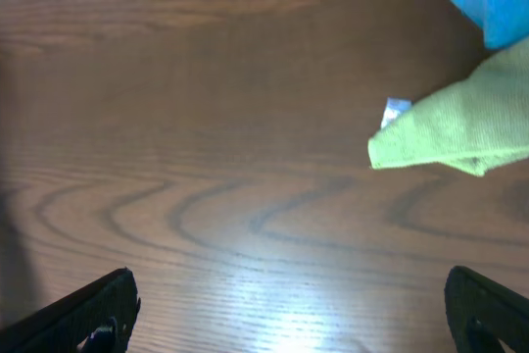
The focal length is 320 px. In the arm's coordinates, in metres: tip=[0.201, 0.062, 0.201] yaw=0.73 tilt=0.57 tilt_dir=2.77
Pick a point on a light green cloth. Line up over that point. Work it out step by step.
Light green cloth: pixel (522, 111)
Spot straight below the gripper: (350, 227)
Offset right in the image ~ 0.129 m
Offset up in the image ~ 0.091 m
Image right, in the arm's axes = (cos(yaw), sin(yaw)) = (cos(0.73), sin(0.73)) = (0.745, 0.667)
Image up, in the arm's axes = (-sin(yaw), cos(yaw)) = (-0.667, 0.745)
Move = offset right * image right + offset up * image up = 0.129 * (0.745, 0.667) + 0.091 * (-0.667, 0.745) = (0.035, 0.154) m
New position = tip + move = (0.201, 0.062) + (0.035, 0.154) = (0.236, 0.216) m
Distance to move = sqrt(0.035**2 + 0.154**2) = 0.158 m
Lined up to begin with (within 0.02 m)? 0.158 >= 0.02, so no
